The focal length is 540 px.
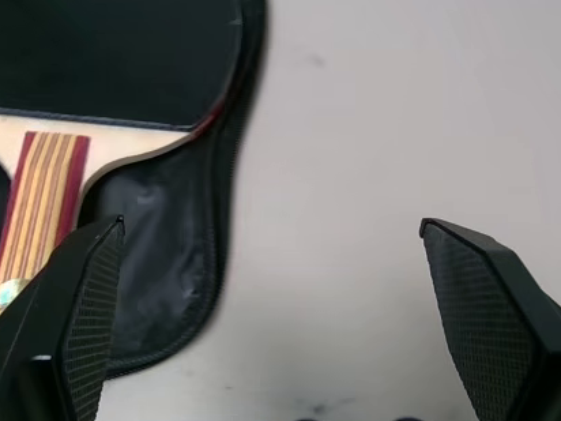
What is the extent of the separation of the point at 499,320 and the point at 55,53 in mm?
212

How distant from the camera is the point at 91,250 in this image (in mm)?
107

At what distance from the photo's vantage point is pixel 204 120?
0.23 m

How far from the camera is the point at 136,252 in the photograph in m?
0.22

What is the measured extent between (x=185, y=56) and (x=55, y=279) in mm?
162

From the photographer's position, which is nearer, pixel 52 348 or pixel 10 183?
pixel 52 348

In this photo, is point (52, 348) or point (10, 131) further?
point (10, 131)

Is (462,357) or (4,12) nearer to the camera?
(462,357)

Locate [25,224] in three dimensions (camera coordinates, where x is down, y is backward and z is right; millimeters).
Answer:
(5, -201, -98)

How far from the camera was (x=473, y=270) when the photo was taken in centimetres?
11.0

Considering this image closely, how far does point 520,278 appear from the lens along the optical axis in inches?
3.94

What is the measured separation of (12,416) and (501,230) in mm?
203

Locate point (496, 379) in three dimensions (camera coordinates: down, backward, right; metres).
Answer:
(0.031, -0.099, 0.039)

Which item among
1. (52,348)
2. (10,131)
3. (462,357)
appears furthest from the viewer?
(10,131)

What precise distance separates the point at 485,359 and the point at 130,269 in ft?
0.51

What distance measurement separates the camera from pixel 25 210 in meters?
0.20

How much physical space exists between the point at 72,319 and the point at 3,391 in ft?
0.06

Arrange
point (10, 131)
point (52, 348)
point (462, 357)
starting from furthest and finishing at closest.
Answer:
point (10, 131), point (462, 357), point (52, 348)

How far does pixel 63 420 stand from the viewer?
8.8cm

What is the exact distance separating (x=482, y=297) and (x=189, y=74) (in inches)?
6.68

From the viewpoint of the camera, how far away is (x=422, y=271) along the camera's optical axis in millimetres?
228

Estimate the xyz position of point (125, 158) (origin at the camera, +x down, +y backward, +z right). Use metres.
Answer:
(-0.022, -0.221, -0.064)

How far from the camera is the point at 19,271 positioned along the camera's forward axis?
19.3 centimetres
